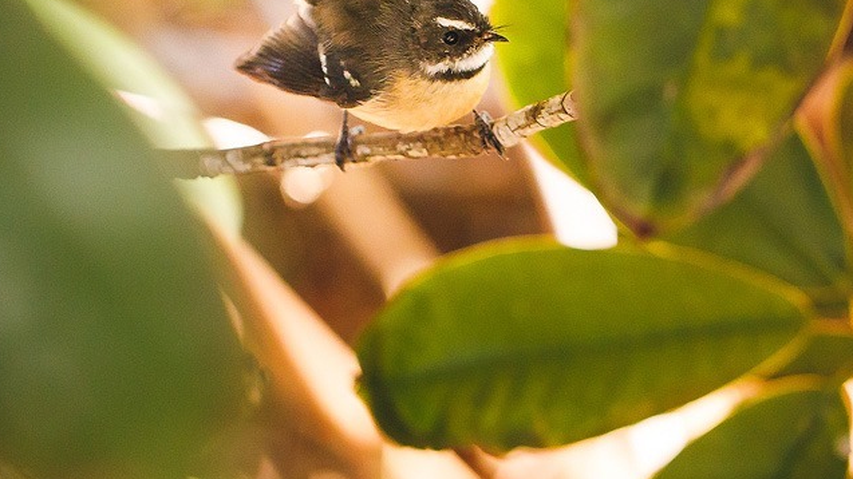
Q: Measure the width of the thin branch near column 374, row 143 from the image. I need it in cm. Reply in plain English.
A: The physical width of the thin branch near column 374, row 143 comes out to 0.7 centimetres.
